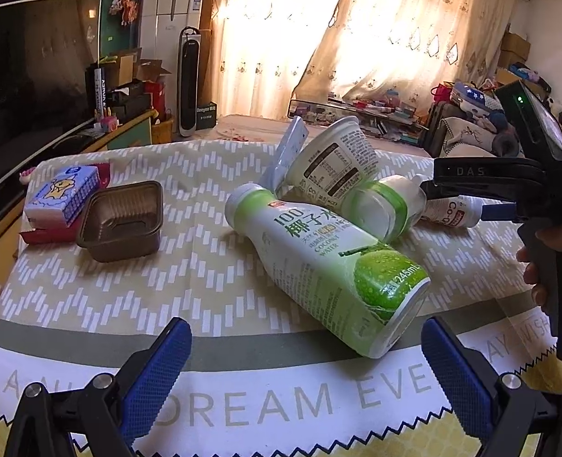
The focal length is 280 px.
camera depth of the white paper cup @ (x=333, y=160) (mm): 226
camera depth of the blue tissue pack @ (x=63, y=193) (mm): 197
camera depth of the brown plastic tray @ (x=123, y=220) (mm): 215
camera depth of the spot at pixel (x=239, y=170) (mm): 289
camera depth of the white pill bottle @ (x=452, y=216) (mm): 250
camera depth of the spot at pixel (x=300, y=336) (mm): 160
